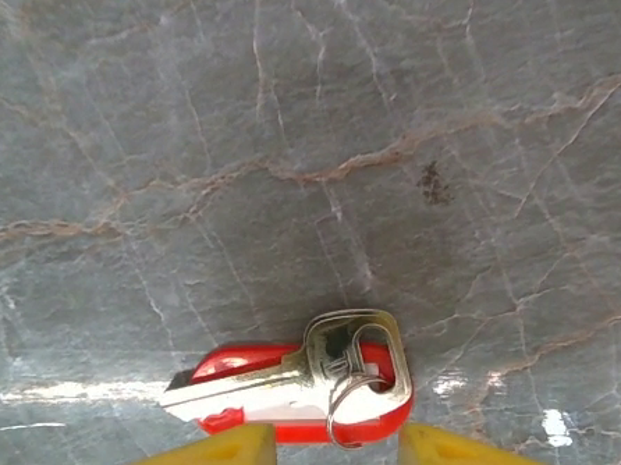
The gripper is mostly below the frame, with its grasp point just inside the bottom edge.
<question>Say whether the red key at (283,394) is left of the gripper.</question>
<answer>yes</answer>
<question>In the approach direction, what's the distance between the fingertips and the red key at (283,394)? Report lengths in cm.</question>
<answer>approx. 2.3cm</answer>
